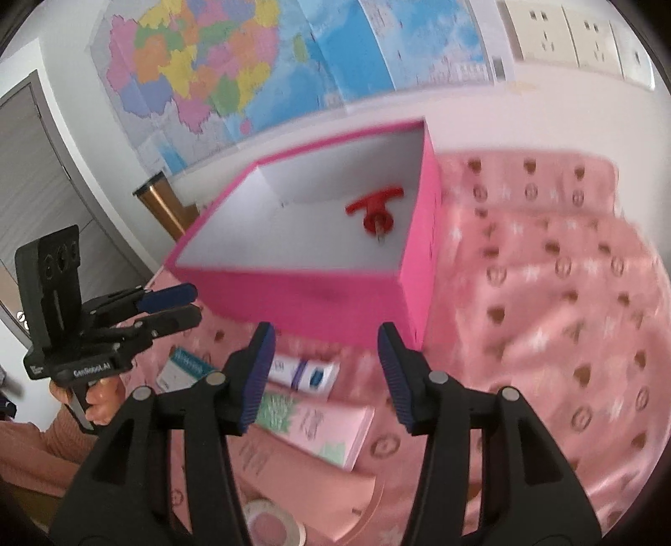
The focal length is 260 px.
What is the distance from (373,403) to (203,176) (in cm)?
59.9

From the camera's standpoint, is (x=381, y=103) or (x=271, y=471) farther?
(x=381, y=103)

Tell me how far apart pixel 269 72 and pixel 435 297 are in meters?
0.383

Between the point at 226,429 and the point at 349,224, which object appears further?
the point at 349,224

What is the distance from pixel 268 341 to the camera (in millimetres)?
104

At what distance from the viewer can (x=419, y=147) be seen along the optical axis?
283 millimetres

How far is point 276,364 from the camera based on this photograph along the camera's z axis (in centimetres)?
21.9

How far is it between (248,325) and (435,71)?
0.387 meters

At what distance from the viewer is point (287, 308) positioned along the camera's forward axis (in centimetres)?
20.8

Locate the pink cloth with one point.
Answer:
[545,315]

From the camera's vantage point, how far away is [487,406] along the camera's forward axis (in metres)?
0.063

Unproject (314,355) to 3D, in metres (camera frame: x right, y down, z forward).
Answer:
(-0.010, 0.087, 0.233)

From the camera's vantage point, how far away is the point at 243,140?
0.431 metres

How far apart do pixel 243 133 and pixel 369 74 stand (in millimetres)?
260

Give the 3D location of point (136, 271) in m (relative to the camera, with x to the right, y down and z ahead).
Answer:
(-1.109, 0.044, 1.226)

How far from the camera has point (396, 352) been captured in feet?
0.308

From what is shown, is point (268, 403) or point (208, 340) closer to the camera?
point (268, 403)

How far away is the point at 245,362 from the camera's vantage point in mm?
85
